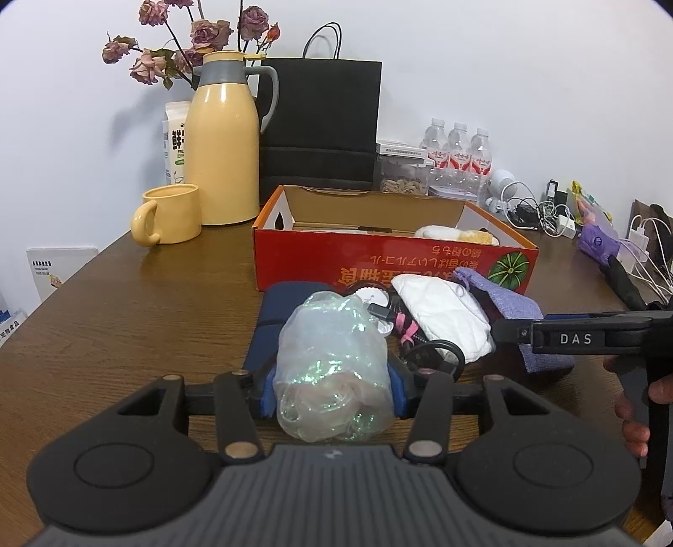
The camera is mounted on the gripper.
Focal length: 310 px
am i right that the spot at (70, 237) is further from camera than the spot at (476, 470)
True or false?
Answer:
true
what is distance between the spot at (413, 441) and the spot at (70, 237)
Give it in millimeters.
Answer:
1144 millimetres
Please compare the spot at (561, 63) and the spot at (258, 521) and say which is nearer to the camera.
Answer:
the spot at (258, 521)
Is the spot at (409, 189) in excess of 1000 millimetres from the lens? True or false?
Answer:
false
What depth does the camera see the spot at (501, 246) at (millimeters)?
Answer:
313 millimetres
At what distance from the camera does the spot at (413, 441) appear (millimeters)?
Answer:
63 millimetres
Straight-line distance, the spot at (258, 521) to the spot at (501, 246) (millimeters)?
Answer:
346 millimetres
